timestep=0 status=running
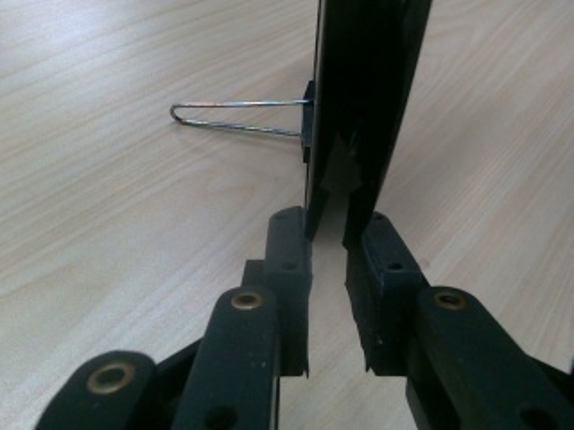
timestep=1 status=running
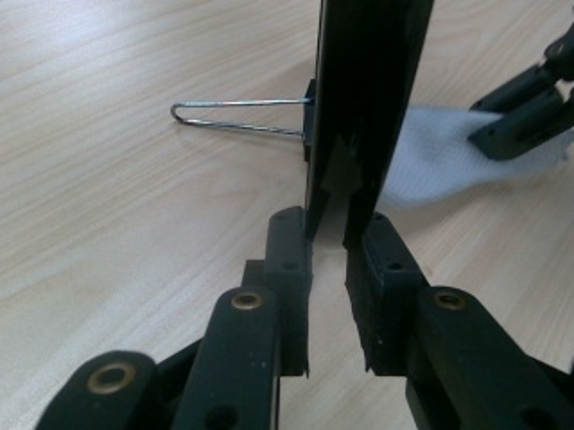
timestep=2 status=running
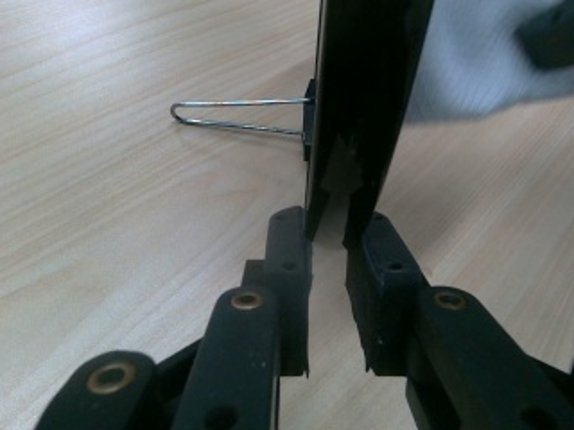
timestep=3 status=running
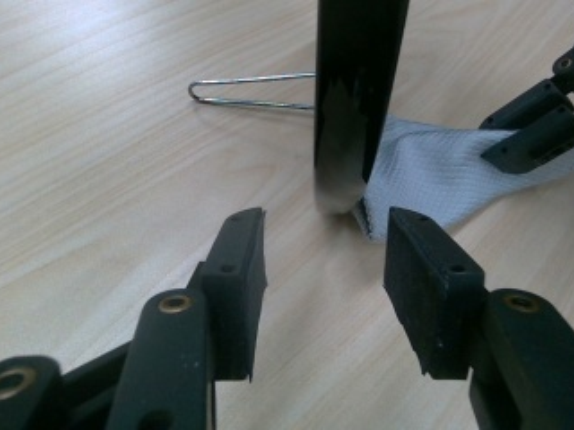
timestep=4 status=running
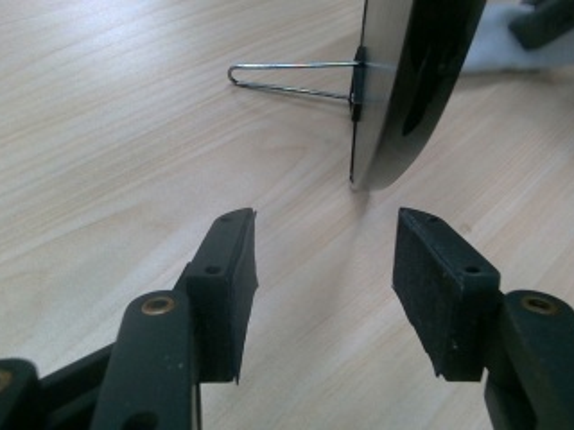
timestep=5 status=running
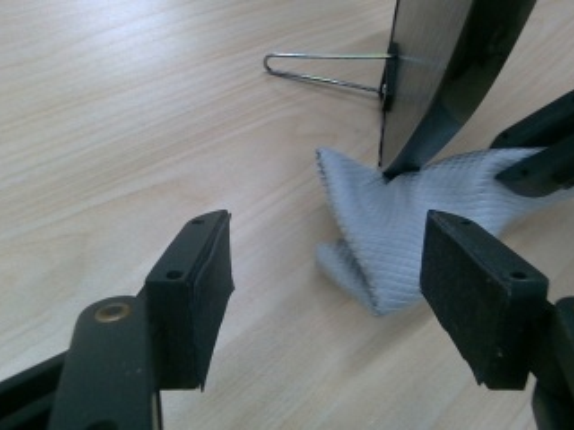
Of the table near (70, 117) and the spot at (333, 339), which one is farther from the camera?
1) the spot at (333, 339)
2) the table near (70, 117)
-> 2
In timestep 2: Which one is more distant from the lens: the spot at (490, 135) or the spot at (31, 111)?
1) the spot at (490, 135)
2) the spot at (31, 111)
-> 1
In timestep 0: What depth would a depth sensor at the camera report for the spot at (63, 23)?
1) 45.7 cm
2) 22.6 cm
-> 2
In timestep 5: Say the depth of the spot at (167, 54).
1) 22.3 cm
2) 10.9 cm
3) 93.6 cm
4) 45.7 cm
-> 1
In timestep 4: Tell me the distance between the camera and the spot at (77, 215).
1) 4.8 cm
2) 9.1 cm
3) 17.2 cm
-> 3
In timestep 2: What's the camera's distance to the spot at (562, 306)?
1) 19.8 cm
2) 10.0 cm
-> 1
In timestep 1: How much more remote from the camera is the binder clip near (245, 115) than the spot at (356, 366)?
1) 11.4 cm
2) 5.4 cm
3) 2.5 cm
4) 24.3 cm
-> 2
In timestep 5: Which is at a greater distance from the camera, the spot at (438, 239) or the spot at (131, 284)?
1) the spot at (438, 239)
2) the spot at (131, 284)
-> 2
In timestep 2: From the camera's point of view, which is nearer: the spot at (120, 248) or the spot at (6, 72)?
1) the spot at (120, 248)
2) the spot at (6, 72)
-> 1
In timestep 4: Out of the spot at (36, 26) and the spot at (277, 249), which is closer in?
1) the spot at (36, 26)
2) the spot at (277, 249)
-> 2
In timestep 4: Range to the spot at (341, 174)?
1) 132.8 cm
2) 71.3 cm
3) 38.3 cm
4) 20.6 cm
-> 4
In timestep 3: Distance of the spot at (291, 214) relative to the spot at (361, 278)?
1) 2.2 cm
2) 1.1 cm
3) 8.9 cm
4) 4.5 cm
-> 4
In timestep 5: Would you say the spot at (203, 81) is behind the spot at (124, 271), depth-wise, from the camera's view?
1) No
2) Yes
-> 2
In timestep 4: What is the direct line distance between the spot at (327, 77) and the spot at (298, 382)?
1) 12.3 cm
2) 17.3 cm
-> 2
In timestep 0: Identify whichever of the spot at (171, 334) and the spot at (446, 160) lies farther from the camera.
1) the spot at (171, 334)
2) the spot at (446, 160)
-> 2
